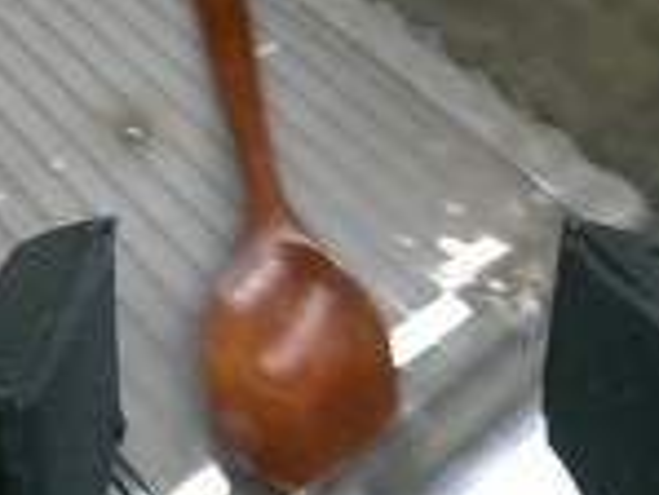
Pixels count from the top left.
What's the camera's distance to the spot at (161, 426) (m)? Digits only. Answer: 0.216
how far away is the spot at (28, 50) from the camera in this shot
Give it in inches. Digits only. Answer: 11.1
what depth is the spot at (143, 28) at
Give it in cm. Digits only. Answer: 29.0
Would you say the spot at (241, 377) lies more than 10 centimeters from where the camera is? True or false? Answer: True
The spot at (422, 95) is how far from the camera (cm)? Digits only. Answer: 28.3
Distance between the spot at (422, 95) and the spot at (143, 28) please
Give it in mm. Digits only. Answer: 87
